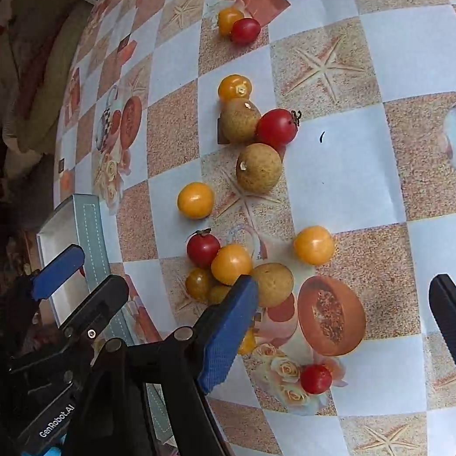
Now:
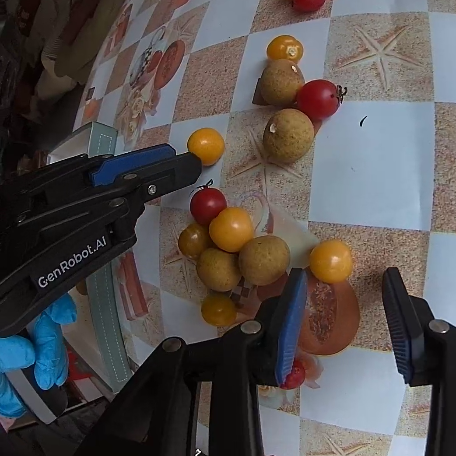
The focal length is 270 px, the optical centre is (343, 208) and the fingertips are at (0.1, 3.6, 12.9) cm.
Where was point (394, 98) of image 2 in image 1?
[345, 108]
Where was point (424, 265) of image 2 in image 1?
[409, 253]
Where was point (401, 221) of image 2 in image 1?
[379, 219]
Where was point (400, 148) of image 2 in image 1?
[361, 153]
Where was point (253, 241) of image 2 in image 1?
[256, 271]
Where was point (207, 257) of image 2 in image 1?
[215, 295]
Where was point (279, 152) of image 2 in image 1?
[254, 186]
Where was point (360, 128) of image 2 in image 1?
[321, 144]
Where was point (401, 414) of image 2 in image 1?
[427, 390]
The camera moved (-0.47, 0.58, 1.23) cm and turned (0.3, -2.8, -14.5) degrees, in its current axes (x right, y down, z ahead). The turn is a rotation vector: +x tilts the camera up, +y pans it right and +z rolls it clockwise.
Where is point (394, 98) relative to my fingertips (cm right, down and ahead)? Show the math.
Same point in image 1: (345, 108)
Lens distortion: too large to triangulate
Estimated depth ~ 13.3 cm
Right of the camera ~ 2.8 cm
Down from the camera ~ -5.9 cm
Offset = (right, down, depth) - fingertips = (2.8, -5.9, 13.3) - (0.1, 3.6, 12.9) = (2.7, -9.5, 0.4) cm
Is that point where the fingertips would close? no
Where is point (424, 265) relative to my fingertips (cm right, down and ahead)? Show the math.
Same point in image 1: (409, 253)
Lens distortion: too large to triangulate
Estimated depth ~ 12.6 cm
Right of the camera ~ 4.0 cm
Down from the camera ~ 2.8 cm
Offset = (right, down, depth) - fingertips = (4.0, 2.8, 12.6) - (0.1, 3.6, 12.9) = (3.9, -0.8, -0.3) cm
Is that point where the fingertips would close? maybe
